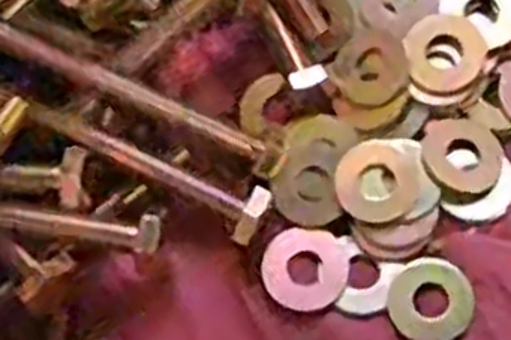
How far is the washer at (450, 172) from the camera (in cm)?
30.1
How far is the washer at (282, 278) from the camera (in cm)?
29.4
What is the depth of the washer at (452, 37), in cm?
30.6
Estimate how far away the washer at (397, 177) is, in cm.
29.8
